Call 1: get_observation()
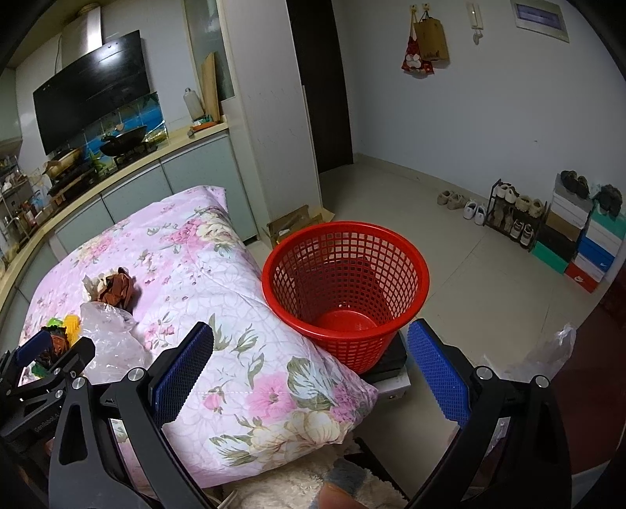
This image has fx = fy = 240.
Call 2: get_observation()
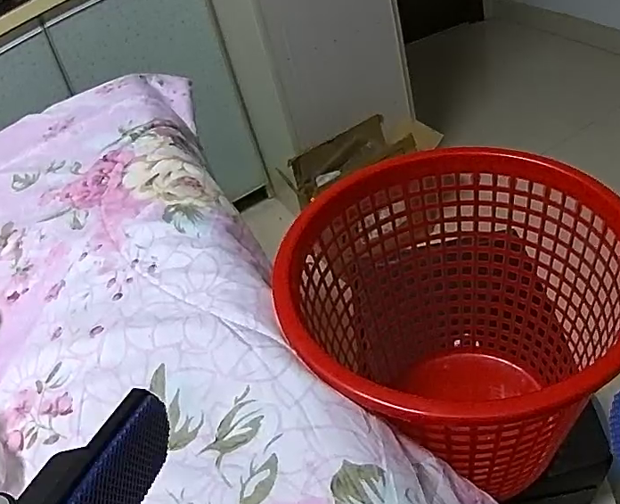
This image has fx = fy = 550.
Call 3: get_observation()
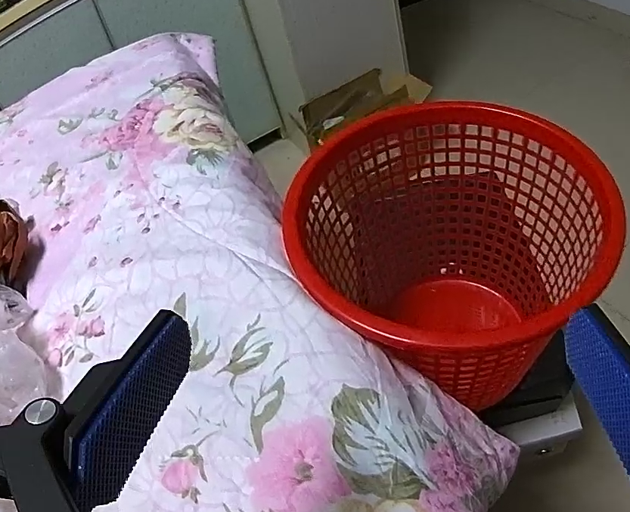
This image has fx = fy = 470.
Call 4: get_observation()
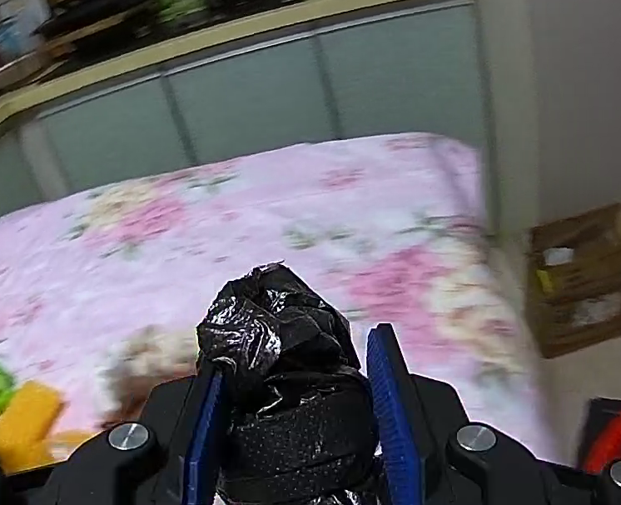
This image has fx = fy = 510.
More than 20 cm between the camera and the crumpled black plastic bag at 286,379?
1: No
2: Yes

1: No

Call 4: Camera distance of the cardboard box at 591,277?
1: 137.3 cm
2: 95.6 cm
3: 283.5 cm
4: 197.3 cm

2: 95.6 cm

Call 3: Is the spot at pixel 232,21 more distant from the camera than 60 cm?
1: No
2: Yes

2: Yes

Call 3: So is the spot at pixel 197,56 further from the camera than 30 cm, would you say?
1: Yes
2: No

1: Yes

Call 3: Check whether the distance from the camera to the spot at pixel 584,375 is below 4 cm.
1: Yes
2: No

2: No

